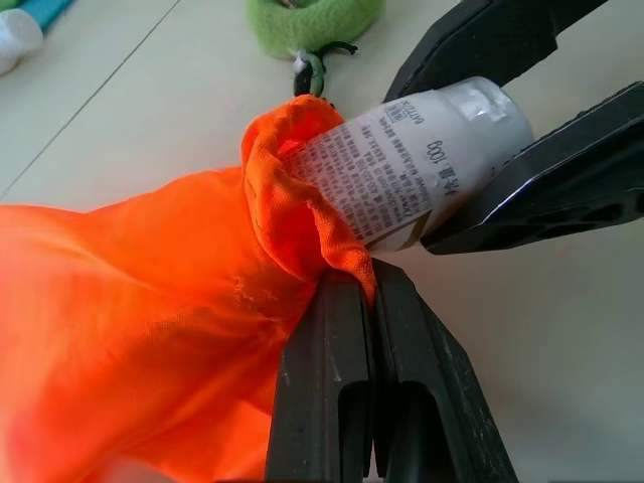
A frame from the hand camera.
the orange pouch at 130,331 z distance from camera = 0.099 metres
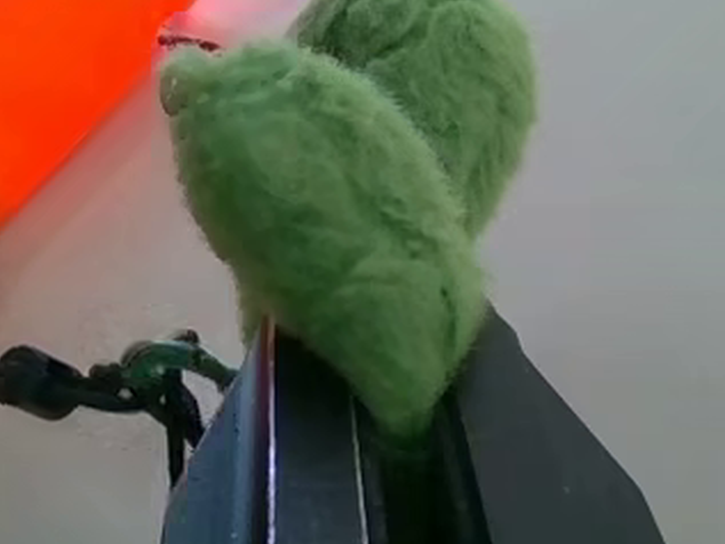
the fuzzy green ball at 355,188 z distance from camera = 0.070 metres
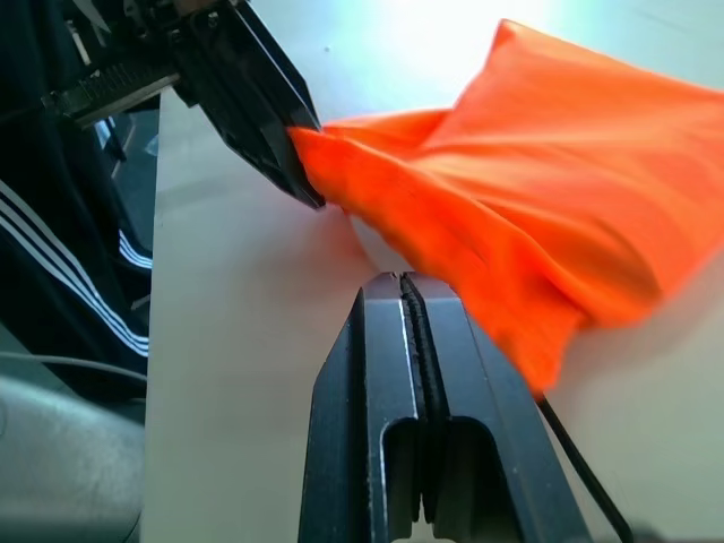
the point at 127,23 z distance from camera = 0.137 metres
